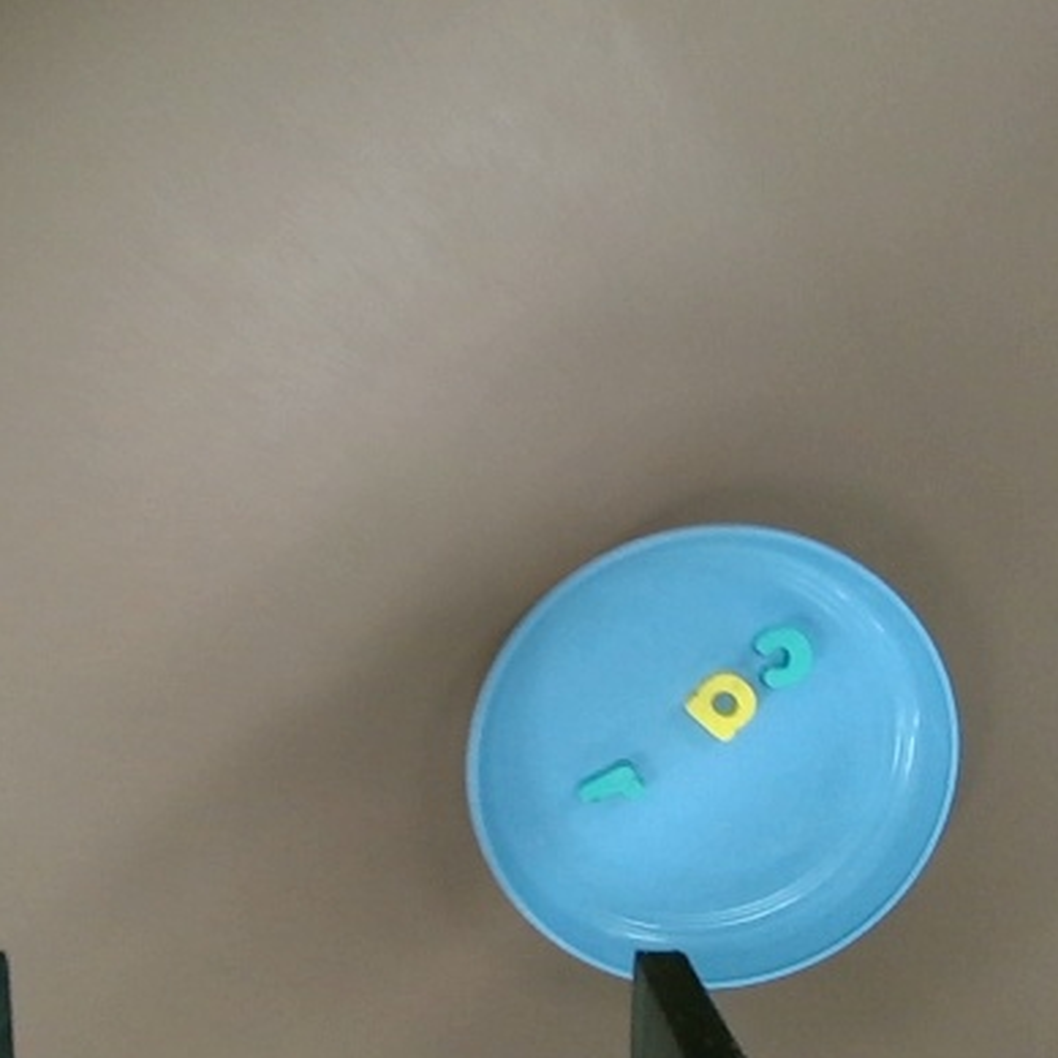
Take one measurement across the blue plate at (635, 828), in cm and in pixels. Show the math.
Real size ≈ 19.7 cm
Edge pixels: (474, 728), (952, 780)
Size in the image = √((952 - 474)² + (780 - 728)²) = 481 px
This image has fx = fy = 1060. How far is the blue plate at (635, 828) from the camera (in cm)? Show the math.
Depth = focal length × real size / size in the image = 1060 × 19.7 / 481 = 43.4 cm
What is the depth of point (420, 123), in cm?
40.6
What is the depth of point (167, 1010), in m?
0.48
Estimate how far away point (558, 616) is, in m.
0.43
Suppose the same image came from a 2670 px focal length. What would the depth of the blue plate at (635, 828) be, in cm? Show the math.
Depth = focal length × real size / size in the image = 2670 × 19.7 / 481 = 109.4 cm
